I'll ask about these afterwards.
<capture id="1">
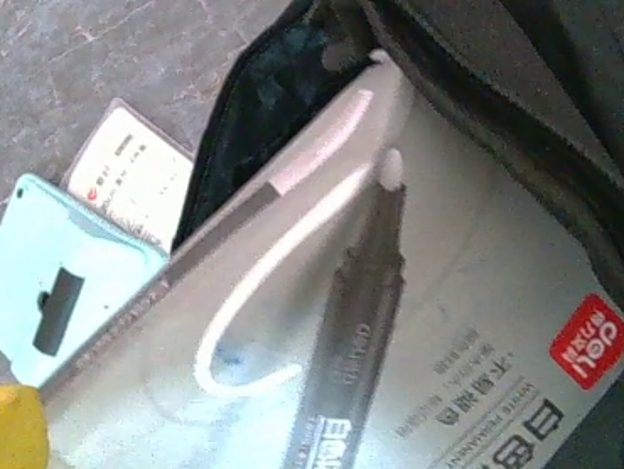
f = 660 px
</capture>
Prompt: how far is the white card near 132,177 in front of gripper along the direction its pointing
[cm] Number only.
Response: 33.0

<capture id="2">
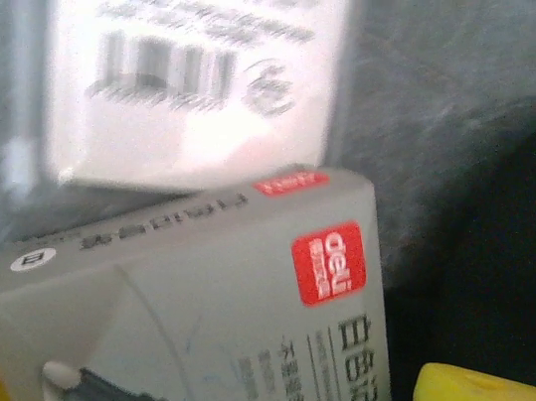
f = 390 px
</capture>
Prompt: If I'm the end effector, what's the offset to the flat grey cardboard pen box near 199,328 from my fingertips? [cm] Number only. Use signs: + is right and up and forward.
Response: [-0.5, +2.3, -0.8]

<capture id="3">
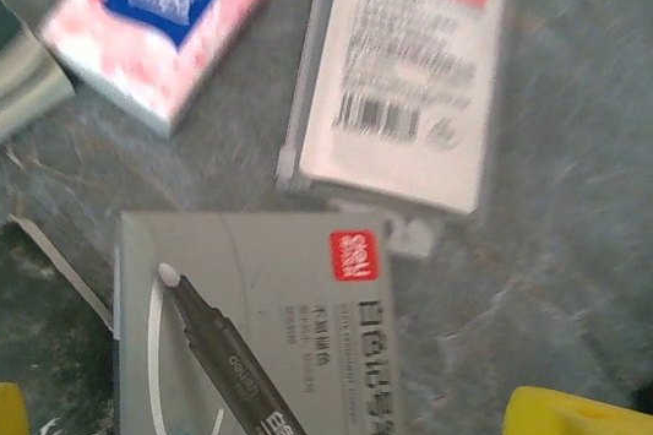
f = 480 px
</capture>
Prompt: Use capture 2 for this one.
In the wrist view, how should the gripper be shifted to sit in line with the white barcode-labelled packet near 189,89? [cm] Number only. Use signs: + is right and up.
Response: [-0.9, +6.3]

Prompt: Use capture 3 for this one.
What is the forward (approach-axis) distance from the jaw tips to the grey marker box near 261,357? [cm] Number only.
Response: 4.3

